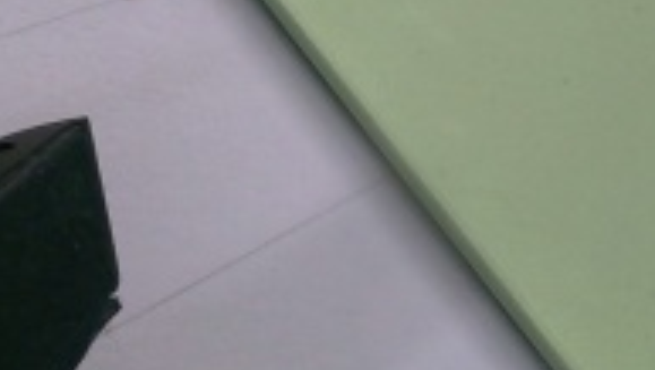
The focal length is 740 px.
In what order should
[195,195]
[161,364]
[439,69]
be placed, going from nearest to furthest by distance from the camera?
[161,364] < [195,195] < [439,69]

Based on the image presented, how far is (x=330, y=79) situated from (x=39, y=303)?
0.156 meters

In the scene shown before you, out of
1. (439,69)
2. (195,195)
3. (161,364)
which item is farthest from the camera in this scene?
(439,69)

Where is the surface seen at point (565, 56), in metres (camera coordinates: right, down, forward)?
(0.084, -0.045, 0.253)

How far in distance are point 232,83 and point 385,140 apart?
4.9cm

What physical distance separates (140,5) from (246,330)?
0.357ft

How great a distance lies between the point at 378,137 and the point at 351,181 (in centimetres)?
1.5

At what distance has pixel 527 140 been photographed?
0.231m

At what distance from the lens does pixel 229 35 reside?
0.771 ft

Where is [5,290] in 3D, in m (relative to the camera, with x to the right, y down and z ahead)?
(-0.031, 0.010, 0.074)

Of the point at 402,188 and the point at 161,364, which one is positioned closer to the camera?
the point at 161,364

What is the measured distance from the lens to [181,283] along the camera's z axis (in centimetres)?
19.0

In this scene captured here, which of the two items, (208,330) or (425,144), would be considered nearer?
(208,330)

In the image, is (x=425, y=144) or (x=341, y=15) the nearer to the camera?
(x=425, y=144)

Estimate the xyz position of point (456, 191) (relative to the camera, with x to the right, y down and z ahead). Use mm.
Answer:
(39, 2, 216)

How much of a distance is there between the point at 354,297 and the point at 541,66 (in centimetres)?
11.0

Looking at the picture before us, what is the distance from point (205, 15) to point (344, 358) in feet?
0.382

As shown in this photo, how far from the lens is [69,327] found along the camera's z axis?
0.278ft

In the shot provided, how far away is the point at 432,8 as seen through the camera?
0.831 feet

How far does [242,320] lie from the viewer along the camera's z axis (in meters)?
0.188

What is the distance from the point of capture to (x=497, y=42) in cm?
25.0

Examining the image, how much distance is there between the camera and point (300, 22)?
23.0 centimetres

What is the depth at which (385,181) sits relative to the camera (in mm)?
218
